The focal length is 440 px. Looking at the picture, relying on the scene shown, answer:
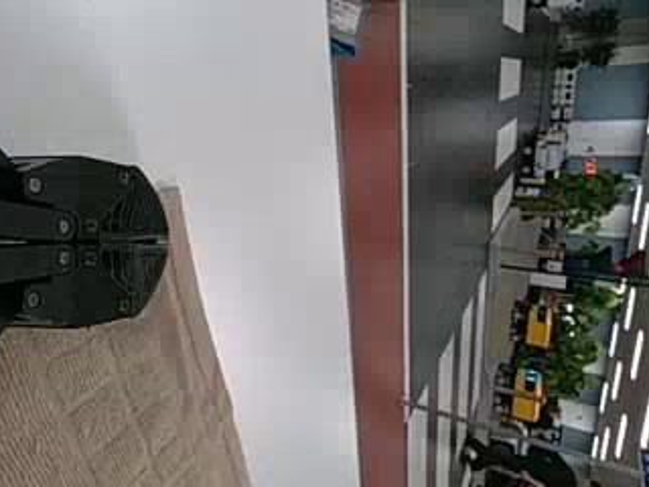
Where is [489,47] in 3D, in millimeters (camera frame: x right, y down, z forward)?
(1822, -2163, 4852)

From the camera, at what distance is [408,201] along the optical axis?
3070 millimetres

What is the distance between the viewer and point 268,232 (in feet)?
1.095

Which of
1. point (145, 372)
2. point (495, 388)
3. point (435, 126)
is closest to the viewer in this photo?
point (145, 372)

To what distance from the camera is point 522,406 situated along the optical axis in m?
6.926

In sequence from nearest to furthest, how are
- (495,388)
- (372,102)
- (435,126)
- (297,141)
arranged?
(297,141), (372,102), (435,126), (495,388)

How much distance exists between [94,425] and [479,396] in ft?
23.442

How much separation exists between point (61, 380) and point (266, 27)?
252 millimetres

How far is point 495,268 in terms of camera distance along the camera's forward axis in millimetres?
6537

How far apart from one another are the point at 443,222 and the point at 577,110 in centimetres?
927.1

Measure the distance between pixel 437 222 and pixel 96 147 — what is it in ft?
12.181

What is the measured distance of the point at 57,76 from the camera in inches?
7.41

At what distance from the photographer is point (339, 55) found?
6.715 feet

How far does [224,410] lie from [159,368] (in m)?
0.073

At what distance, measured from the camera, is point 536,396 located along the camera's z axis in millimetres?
6879

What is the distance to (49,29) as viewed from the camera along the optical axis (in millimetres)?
183

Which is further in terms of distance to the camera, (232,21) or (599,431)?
(599,431)

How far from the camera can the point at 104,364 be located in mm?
221

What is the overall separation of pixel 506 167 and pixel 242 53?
23.550 feet

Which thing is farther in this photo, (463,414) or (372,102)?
(463,414)

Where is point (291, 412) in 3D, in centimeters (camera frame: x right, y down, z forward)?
(-3.0, 15.2, 39.3)

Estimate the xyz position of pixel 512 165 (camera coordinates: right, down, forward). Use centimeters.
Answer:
(311.4, -130.1, 734.5)

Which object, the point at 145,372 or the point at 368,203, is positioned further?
the point at 368,203
